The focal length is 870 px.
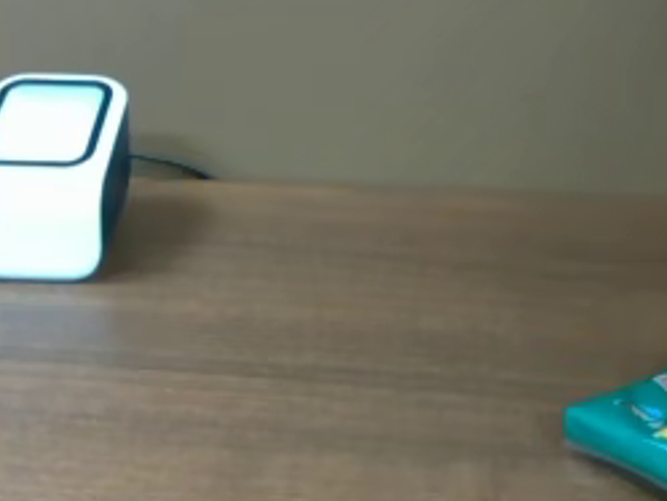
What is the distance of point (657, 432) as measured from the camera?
36.2cm

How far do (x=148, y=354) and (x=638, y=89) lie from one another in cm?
38.6

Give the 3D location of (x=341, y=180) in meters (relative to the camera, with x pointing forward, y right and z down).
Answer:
(0.646, 0.006, -0.052)

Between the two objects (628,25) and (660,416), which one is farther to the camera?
(628,25)

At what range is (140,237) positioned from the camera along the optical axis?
22.14 inches

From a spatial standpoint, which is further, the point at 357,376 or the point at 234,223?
the point at 234,223

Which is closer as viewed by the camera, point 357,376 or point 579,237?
point 357,376

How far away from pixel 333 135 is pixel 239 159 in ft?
0.236

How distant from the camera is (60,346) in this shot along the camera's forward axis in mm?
454

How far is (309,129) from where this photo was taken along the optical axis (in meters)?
0.628

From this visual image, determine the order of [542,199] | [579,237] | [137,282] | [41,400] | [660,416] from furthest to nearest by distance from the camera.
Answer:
[542,199]
[579,237]
[137,282]
[41,400]
[660,416]

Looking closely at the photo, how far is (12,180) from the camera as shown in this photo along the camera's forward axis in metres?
0.488

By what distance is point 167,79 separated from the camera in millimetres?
613

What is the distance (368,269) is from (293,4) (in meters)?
0.192

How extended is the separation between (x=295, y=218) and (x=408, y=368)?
0.591 feet

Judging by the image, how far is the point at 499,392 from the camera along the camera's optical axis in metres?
0.429

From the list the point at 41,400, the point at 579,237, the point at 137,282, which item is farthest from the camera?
the point at 579,237

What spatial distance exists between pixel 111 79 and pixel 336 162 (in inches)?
6.76

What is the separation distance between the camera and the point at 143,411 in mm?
410

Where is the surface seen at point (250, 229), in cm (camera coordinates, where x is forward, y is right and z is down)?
(57.9, -5.5, -1.5)

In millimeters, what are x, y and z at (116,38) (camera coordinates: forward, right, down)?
(600, -151, -148)

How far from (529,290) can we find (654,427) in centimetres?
15.9

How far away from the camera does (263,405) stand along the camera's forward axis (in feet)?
1.366
